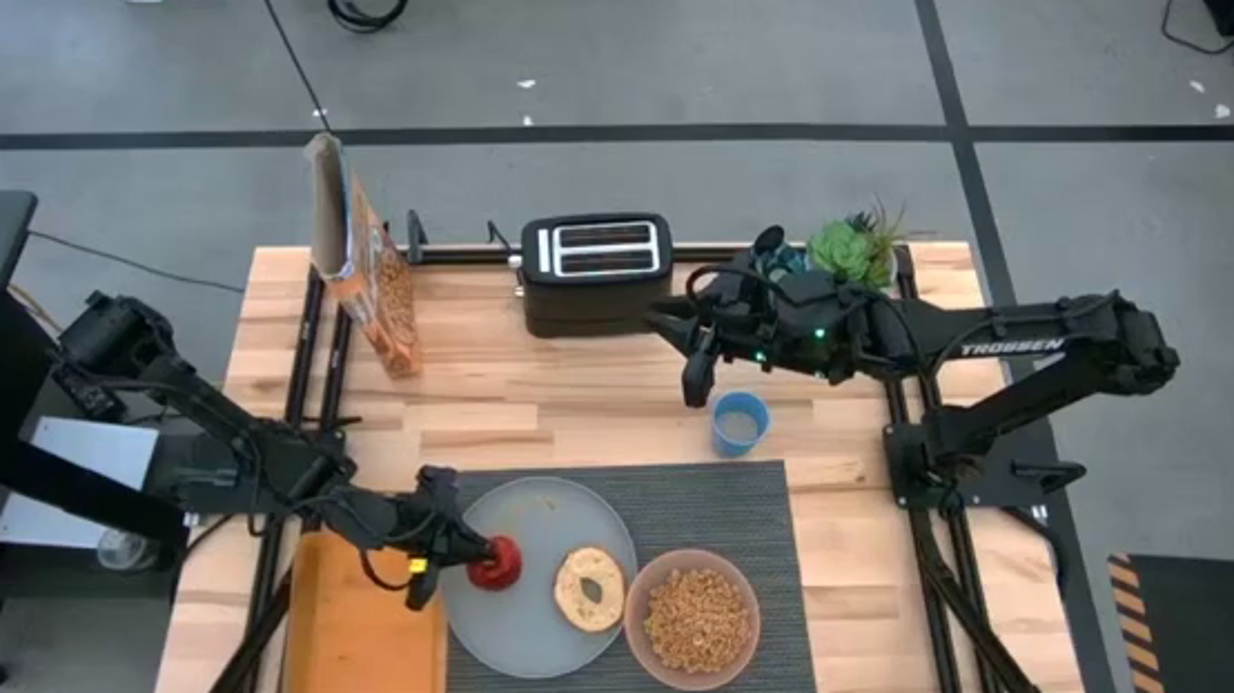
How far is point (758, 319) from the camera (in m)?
0.699
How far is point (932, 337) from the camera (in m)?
0.666
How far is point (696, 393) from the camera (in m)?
0.692
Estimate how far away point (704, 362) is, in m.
0.689
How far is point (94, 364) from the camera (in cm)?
71.1
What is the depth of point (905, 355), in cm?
66.0
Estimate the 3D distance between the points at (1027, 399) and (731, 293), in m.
0.399
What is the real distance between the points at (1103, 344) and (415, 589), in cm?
73.3
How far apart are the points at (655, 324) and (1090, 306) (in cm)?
40.9
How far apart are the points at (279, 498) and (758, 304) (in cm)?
56.7
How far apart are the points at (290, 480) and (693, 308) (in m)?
0.485
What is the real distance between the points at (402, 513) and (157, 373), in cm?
29.7
